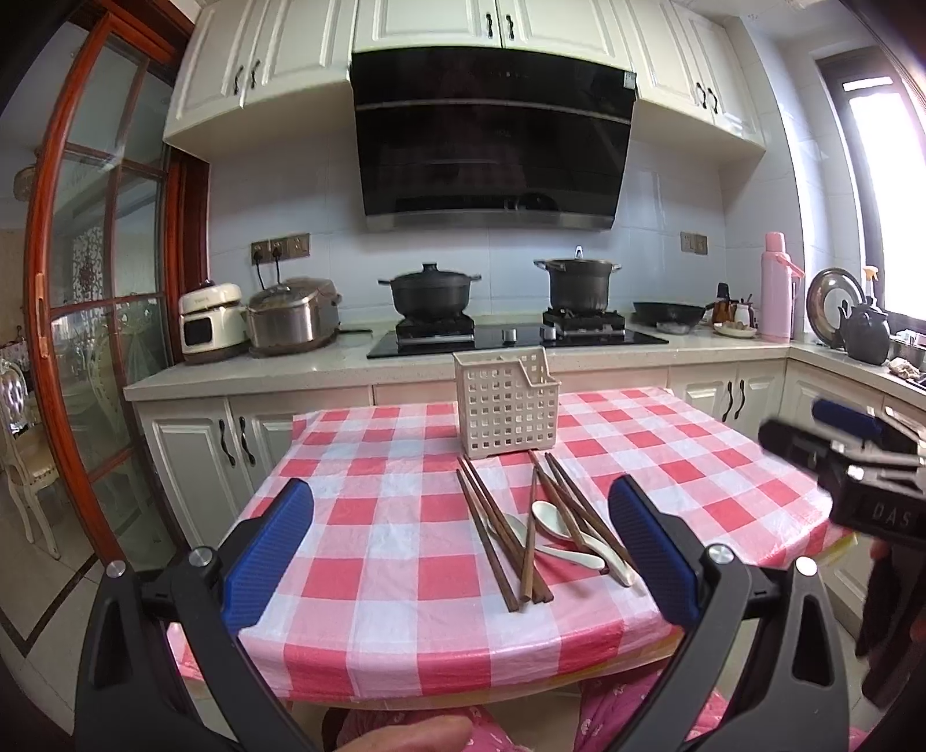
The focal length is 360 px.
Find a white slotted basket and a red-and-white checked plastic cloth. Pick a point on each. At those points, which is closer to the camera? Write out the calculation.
White slotted basket: at (506, 390), depth ≈ 50.6 cm
Red-and-white checked plastic cloth: at (387, 601), depth ≈ 27.0 cm
Depths: 27.0 < 50.6
Answer: red-and-white checked plastic cloth
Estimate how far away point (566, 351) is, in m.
0.800
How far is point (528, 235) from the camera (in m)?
1.274
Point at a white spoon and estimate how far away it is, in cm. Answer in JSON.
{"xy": [548, 518], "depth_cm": 35.7}
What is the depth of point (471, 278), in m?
1.019
